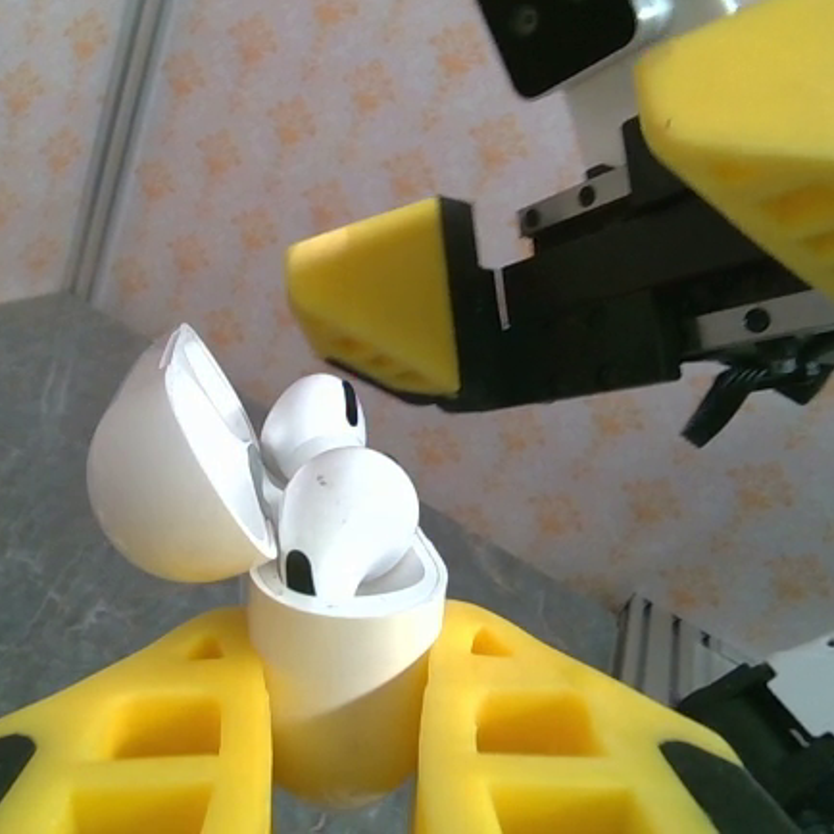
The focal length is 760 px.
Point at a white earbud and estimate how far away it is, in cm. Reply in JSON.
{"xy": [348, 525], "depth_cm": 7.6}
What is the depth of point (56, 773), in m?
0.058
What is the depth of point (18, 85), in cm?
73.8
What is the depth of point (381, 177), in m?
0.766
